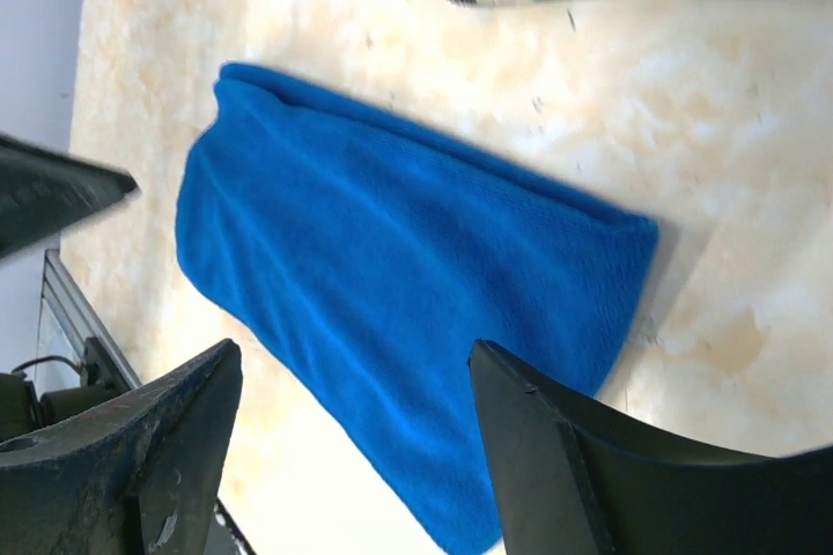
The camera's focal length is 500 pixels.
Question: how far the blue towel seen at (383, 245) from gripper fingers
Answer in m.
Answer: 0.098 meters

